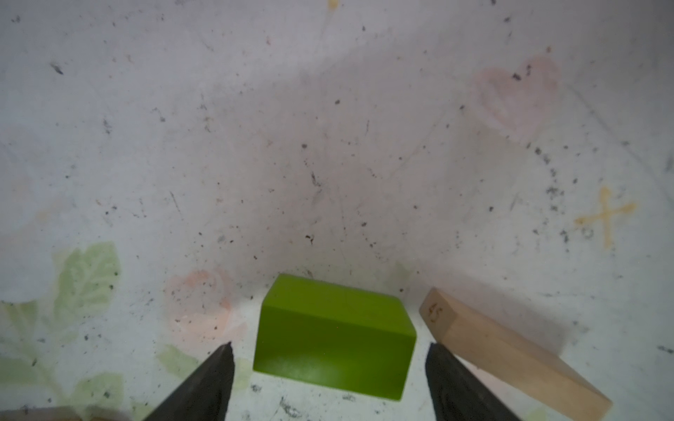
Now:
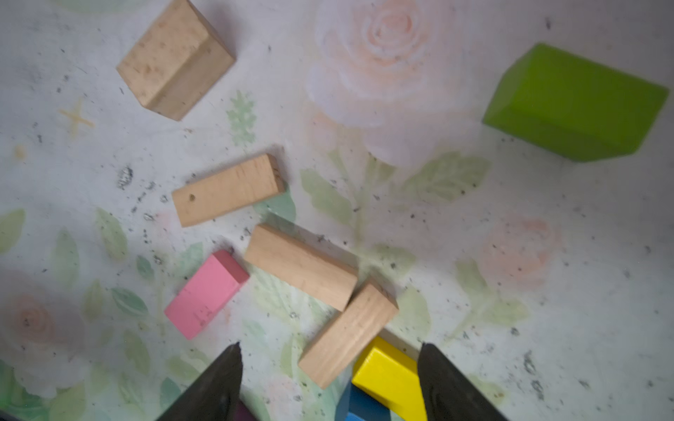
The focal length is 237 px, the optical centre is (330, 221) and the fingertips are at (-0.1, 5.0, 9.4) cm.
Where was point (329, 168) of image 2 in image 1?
out of view
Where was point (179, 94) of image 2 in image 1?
out of view
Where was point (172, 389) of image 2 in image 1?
out of view
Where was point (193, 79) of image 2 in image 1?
out of view
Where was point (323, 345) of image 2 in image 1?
out of view
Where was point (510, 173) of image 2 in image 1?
[138, 241]
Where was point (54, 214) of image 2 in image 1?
out of view
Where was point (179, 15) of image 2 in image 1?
out of view
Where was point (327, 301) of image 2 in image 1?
out of view
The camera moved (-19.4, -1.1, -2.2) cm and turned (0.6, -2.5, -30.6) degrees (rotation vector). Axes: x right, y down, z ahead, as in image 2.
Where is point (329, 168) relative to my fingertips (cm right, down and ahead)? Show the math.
Same point in image 1: out of view, so can't triangulate
Depth ≈ 16.1 cm
Right of the camera ≈ -0.1 cm
Down from the camera ≈ -3.4 cm
Offset = (right, down, depth) - fingertips = (-0.1, -3.4, 16.1) - (-0.1, 5.0, 9.4) = (0.0, -8.4, 6.7) cm
Would the fingertips close on that exact spot? no
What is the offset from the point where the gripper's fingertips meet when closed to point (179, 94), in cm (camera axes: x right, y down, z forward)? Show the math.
Same point in image 1: out of view, so can't triangulate
Depth ≈ 15.6 cm
Right of the camera ≈ -10.0 cm
Down from the camera ≈ -7.8 cm
Offset = (right, down, depth) - fingertips = (-10.0, -7.8, 15.6) - (-0.1, 5.0, 9.4) = (-9.9, -12.8, 6.2) cm
Would the fingertips close on that exact spot? no
